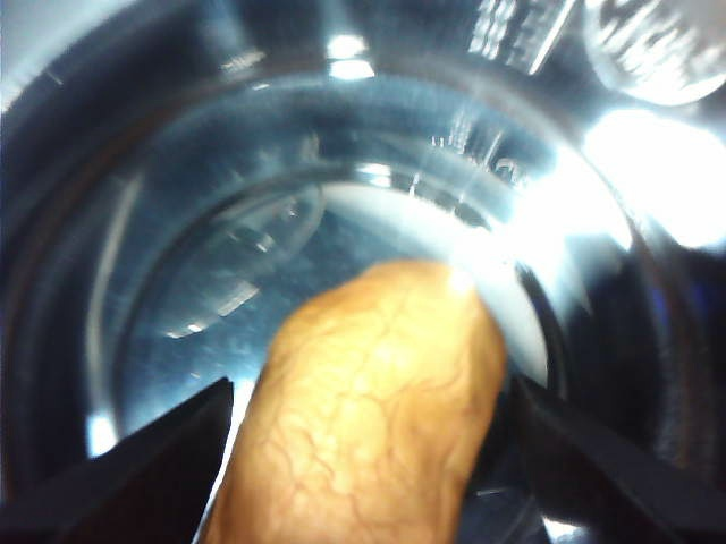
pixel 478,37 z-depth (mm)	117
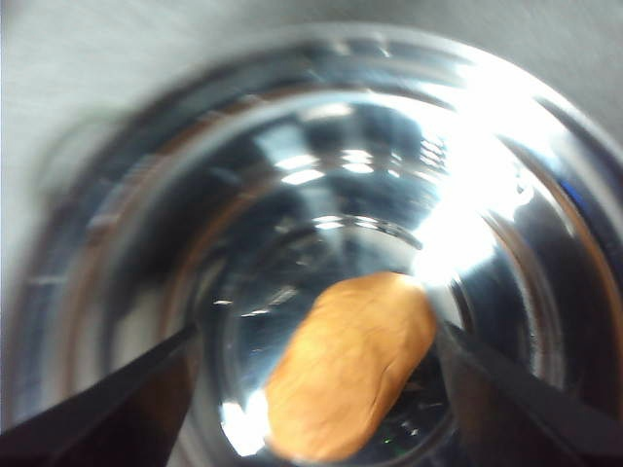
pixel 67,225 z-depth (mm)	181
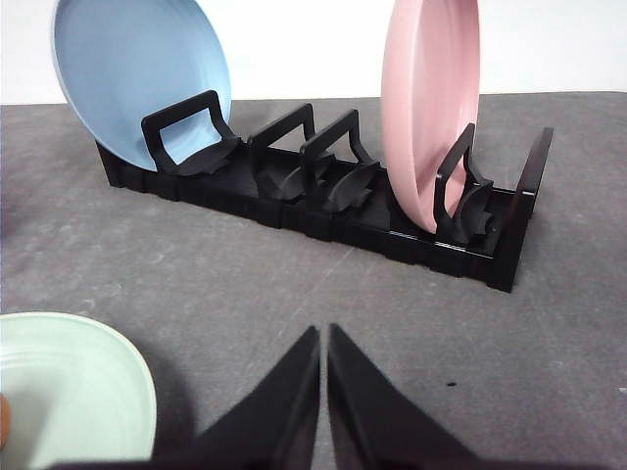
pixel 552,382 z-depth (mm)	248
